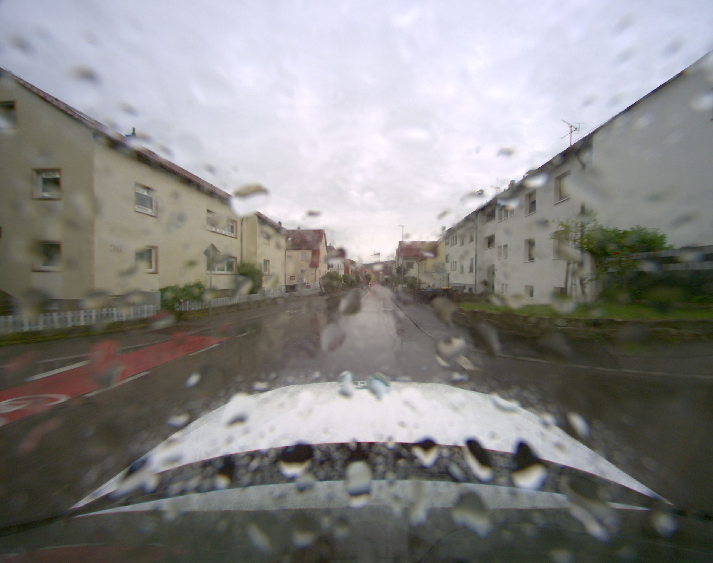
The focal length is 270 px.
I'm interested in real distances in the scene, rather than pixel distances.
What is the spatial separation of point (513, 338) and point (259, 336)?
20.7 meters

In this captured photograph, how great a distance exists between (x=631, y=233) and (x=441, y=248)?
101 ft

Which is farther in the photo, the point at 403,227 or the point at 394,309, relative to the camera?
the point at 403,227

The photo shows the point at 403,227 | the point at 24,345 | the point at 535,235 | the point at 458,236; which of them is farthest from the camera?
the point at 403,227

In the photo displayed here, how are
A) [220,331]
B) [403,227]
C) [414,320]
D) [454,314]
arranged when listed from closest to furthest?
[454,314] < [414,320] < [220,331] < [403,227]

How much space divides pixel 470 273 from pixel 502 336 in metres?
17.9

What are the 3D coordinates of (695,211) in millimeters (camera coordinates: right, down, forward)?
(13234, -2684, 10582)

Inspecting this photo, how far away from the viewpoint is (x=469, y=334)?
7356 mm

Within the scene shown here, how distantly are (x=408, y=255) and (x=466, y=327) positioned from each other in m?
47.5

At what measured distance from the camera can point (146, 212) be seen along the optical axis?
1305 centimetres

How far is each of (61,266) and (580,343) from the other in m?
17.7

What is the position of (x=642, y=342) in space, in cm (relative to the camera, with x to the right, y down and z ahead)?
(552, 121, 523)

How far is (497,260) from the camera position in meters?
19.4

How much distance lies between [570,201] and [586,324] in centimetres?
893

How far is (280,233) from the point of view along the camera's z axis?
2760 cm

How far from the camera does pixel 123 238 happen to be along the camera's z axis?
38.3 feet

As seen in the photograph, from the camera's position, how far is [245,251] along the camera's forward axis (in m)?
22.4

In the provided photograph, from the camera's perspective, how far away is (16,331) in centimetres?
606

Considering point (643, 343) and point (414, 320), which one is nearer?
point (643, 343)

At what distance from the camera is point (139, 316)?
821cm

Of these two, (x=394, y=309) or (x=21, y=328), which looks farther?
(x=394, y=309)

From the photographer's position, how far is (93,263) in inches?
415

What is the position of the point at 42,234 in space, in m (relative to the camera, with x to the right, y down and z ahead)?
(-12.70, -1.80, 10.61)
